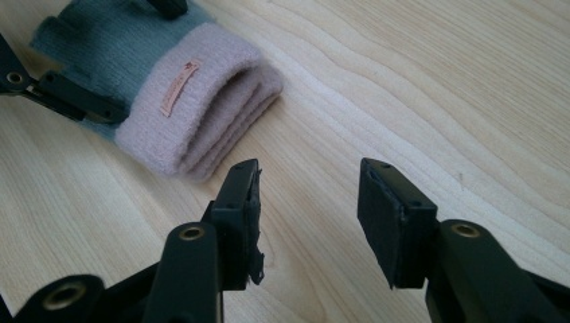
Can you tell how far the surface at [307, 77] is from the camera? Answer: It's 7.2 inches away.
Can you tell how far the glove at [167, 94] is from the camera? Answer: It's 5.6 inches away.
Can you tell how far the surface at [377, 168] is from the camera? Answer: It's 3.6 inches away.
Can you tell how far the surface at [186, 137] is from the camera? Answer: It's 5.3 inches away.
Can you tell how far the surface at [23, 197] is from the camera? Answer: It's 6.8 inches away.
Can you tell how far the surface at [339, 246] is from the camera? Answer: It's 5.9 inches away.
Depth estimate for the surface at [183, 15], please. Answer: Around 7.2 inches.
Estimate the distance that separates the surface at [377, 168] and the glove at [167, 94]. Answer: Somewhere around 4.2 inches.
